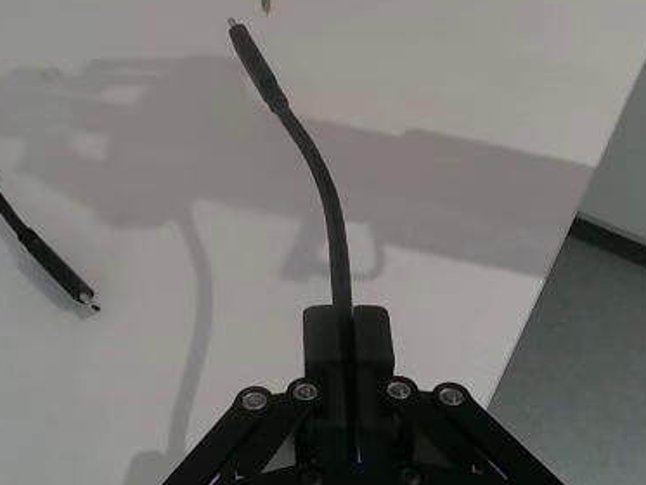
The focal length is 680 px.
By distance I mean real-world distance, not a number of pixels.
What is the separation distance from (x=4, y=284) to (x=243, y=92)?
0.439 ft

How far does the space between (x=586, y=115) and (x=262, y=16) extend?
0.16 meters

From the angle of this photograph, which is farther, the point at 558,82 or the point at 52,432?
the point at 558,82

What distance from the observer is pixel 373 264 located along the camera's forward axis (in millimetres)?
272

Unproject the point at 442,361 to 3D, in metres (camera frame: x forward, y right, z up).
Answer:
(0.252, 0.044, -0.044)

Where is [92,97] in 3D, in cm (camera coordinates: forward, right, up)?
(31.0, -10.5, 6.6)

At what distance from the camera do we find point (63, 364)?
242 millimetres

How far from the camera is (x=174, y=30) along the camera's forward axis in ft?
1.10

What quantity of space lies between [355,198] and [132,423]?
0.13m

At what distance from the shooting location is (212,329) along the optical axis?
0.830ft

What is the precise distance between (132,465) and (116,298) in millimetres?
64

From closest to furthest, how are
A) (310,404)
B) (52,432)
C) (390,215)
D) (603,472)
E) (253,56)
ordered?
(310,404), (52,432), (390,215), (253,56), (603,472)

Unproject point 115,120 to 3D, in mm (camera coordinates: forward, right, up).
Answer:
(304, -93, 54)

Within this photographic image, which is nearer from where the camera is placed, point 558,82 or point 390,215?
point 390,215

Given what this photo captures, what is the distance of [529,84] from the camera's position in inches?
12.88

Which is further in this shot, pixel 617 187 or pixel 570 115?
pixel 617 187

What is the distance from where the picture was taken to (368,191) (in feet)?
0.95

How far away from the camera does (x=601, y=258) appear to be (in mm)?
1169

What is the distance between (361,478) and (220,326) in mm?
146

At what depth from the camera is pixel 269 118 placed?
0.31 meters

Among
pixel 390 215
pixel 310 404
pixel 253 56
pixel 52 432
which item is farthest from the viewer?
pixel 253 56

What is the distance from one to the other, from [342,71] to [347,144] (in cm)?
4.4

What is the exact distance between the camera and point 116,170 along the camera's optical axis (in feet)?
0.95
